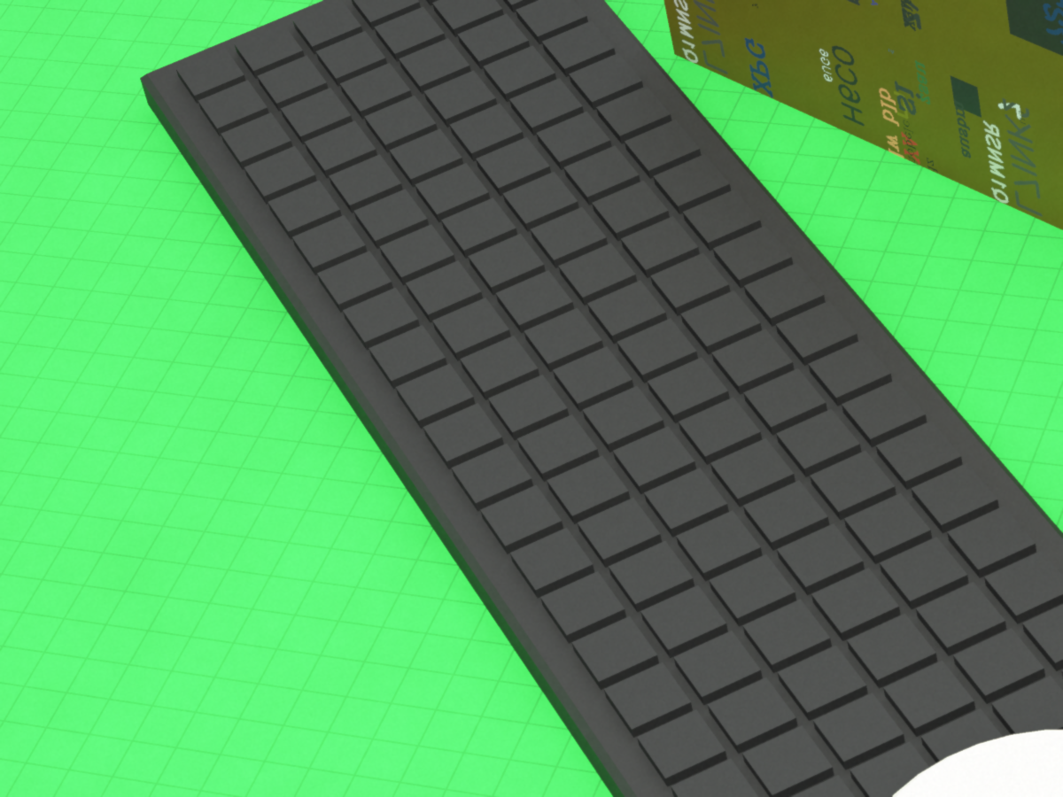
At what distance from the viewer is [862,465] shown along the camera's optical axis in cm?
105.7

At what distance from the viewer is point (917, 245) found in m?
1.142

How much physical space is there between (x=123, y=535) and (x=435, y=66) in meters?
0.185

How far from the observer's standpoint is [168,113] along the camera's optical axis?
48.31 inches

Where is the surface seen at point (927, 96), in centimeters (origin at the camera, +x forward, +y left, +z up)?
(114.3, -10.8, 8.3)

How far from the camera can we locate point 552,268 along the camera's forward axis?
44.93 inches

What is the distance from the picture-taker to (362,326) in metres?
1.133

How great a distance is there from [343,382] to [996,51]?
0.642 feet

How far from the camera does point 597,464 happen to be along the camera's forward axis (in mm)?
1075

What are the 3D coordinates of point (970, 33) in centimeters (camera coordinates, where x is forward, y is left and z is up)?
(111.2, -11.7, 9.7)

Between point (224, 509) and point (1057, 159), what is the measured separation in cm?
24.1

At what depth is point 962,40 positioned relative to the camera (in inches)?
43.95

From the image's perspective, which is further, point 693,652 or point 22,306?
point 22,306

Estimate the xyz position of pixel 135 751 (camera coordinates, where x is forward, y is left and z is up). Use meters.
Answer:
(1.052, 0.100, -0.089)

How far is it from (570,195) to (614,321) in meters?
0.057

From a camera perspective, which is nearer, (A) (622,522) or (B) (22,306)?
(A) (622,522)

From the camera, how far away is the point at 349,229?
116.5cm

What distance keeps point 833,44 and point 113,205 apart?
218 mm

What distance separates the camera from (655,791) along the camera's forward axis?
39.01 inches

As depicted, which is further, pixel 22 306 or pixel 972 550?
pixel 22 306

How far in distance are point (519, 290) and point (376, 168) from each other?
0.243ft
